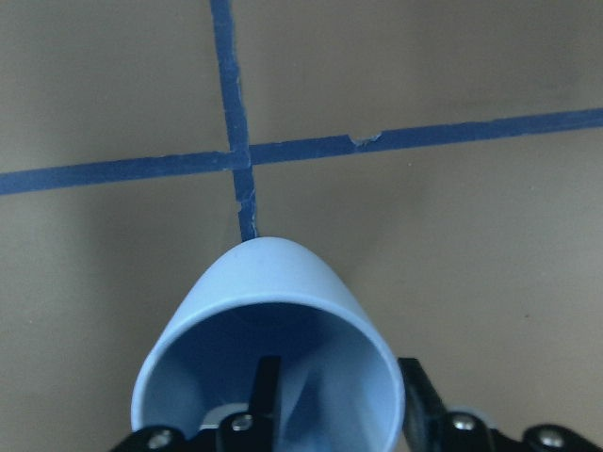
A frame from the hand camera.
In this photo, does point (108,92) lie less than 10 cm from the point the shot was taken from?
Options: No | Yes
No
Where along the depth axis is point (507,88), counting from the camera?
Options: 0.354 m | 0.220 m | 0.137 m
0.220 m
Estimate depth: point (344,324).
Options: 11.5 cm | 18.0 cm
18.0 cm
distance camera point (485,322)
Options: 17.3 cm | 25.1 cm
25.1 cm
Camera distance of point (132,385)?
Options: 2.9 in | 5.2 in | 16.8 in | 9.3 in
9.3 in
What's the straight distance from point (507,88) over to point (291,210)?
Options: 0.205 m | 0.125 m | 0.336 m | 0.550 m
0.125 m
